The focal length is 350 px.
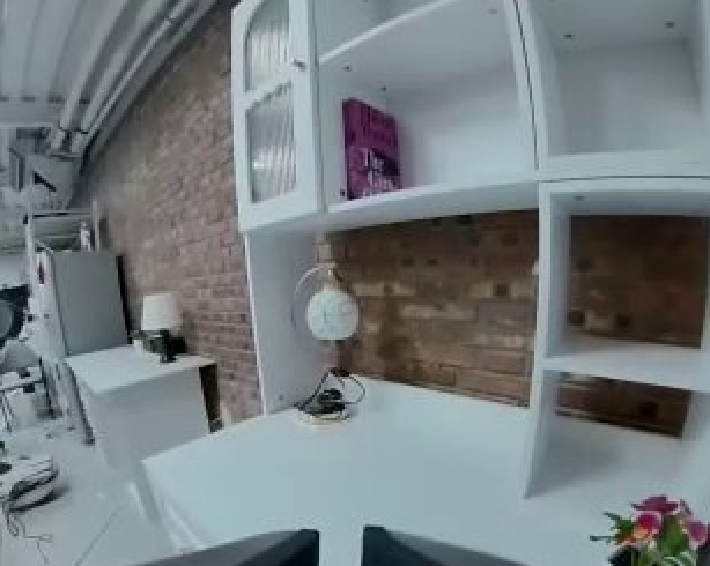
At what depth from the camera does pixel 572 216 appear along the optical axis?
70.2 cm

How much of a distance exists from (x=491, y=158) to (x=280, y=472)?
0.799 m

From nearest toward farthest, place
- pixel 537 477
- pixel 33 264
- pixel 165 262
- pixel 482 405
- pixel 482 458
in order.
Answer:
pixel 537 477, pixel 482 458, pixel 482 405, pixel 165 262, pixel 33 264

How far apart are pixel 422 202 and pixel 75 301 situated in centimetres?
272.7

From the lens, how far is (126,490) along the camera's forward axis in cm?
153.1

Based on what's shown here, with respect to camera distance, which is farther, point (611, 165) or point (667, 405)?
point (667, 405)

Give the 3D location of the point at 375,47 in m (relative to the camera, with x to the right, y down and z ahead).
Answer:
(0.040, -0.473, 0.664)

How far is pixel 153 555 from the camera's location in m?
1.066

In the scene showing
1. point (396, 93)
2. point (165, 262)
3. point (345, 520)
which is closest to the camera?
point (345, 520)

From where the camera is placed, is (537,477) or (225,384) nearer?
(537,477)

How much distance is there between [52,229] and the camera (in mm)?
2658

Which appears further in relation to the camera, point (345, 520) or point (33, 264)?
point (33, 264)

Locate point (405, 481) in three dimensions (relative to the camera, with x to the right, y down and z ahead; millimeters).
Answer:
(97, 364, 570)

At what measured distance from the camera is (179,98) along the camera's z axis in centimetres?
180.3

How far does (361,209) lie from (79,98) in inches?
106.55

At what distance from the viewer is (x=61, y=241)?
9.552ft

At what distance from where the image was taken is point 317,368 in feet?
3.444

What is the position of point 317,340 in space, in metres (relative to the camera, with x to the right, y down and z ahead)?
(-0.114, 0.175, 1.056)

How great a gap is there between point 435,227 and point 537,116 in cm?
47.1

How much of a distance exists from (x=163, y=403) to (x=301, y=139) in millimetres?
1392

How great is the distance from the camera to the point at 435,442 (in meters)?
0.719

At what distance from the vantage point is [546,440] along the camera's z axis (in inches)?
22.75

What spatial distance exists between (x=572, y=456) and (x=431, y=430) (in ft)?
1.078
